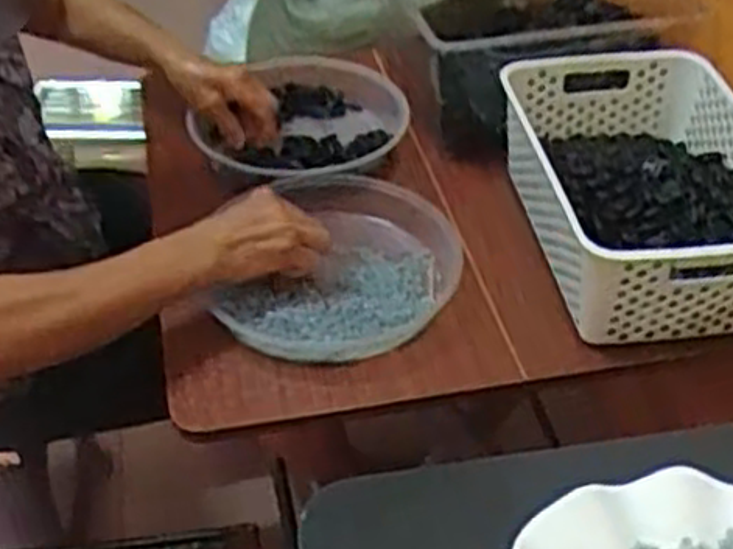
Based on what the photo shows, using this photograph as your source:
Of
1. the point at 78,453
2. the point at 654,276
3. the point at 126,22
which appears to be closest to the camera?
the point at 654,276

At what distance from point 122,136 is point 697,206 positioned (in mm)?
1172

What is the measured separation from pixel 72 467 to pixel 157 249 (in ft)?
2.081

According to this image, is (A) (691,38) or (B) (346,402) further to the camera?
(A) (691,38)

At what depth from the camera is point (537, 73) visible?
1.048 meters

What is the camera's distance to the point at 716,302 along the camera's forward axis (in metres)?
0.865

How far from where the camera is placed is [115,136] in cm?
184.3

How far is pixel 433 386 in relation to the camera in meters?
0.856

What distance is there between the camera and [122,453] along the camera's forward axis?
1.356 meters

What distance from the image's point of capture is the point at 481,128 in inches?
45.15

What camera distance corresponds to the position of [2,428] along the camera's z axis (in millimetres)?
1077

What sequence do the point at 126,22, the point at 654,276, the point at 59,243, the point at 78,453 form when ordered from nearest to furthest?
the point at 654,276
the point at 59,243
the point at 126,22
the point at 78,453

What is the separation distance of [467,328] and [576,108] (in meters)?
0.318

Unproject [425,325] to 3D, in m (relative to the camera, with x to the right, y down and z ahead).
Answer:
(0.050, 0.044, 0.890)

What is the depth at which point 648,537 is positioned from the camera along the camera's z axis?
1.533 ft

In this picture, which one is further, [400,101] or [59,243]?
[400,101]

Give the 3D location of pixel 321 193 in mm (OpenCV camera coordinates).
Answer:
(-44, -80, 1027)

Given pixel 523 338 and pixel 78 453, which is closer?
pixel 523 338

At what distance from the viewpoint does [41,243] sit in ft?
3.387

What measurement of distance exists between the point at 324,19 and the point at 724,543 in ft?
4.272

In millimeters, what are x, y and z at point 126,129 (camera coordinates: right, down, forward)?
(-417, -252, 1807)

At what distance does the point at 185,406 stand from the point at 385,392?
16.3 centimetres

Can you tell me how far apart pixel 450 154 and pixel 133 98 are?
98.1cm
